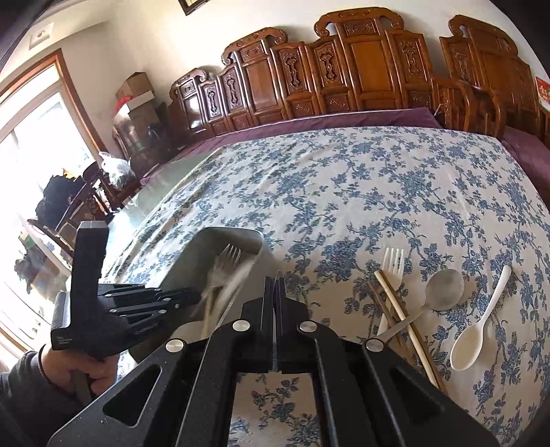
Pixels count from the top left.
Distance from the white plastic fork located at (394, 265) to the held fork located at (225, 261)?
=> roughly 22.7 cm
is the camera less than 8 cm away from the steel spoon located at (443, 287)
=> no
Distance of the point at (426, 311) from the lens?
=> roughly 16.2 cm
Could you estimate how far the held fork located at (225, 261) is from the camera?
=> roughly 30.2 cm
